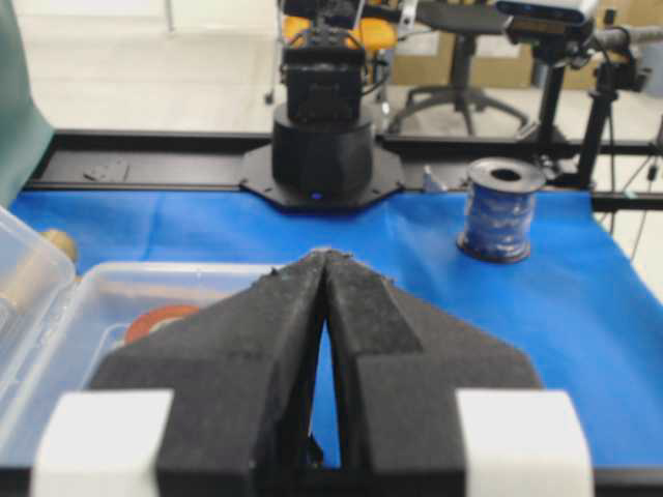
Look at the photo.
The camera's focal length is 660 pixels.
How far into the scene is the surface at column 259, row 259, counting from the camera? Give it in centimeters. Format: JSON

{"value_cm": 66}

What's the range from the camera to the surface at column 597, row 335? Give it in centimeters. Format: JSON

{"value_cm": 10}

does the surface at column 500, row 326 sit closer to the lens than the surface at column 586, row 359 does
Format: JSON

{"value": false}

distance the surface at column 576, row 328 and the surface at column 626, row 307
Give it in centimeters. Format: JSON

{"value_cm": 54}

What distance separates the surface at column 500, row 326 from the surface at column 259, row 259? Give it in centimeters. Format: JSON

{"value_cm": 54}

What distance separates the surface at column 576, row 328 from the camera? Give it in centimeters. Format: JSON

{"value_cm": 10}

